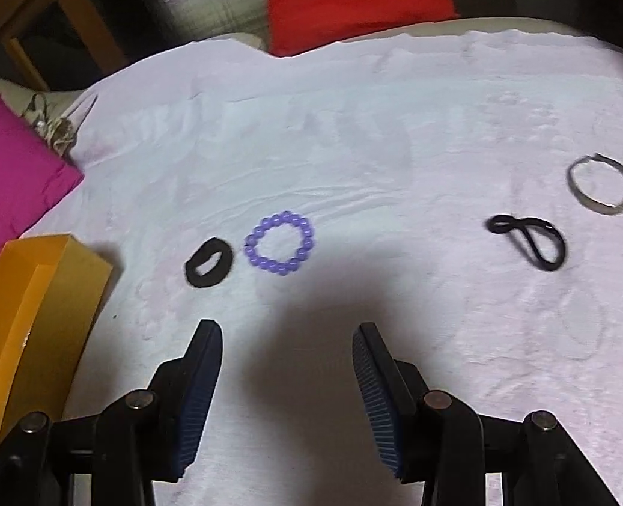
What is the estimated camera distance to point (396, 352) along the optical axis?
217mm

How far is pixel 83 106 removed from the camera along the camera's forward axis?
0.666 meters

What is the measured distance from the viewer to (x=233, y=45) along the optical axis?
0.617 meters

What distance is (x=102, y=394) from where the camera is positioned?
0.266 metres

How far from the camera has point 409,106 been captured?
367 mm

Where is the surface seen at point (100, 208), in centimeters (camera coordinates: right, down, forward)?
(-30.2, -6.2, 46.7)

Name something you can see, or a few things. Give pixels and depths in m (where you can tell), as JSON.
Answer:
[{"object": "thin black hair tie", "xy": [533, 242]}, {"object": "black scrunchie", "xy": [207, 263], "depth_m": 0.316}, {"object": "purple bead bracelet", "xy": [281, 243]}, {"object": "grey bangle", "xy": [602, 185]}]

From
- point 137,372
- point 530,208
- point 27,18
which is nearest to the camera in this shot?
point 530,208

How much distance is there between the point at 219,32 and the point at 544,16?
3.104 ft

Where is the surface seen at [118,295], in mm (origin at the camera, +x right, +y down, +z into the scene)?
(-195, 45, 338)

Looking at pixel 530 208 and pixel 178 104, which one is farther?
pixel 178 104

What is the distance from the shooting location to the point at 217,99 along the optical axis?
0.530 metres

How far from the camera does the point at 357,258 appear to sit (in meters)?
0.268

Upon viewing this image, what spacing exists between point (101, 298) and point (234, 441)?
0.229 meters

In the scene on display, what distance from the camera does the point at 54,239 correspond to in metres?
0.315

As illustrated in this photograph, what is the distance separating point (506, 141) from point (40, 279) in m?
0.563

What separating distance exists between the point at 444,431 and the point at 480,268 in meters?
0.187

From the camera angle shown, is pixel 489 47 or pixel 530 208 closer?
pixel 530 208
